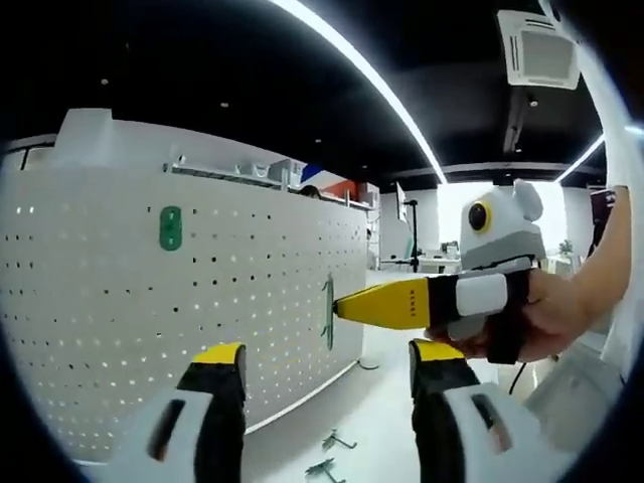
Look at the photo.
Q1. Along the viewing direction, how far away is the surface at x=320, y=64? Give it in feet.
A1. 5.4 feet

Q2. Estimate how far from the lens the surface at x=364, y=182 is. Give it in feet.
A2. 15.5 feet

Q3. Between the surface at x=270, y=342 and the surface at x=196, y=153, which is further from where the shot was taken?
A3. the surface at x=196, y=153

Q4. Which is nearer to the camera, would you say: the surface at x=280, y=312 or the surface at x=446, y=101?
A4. the surface at x=280, y=312

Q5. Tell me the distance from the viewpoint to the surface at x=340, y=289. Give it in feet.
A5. 1.3 feet

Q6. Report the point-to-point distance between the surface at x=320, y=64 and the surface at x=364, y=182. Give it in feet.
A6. 10.7 feet

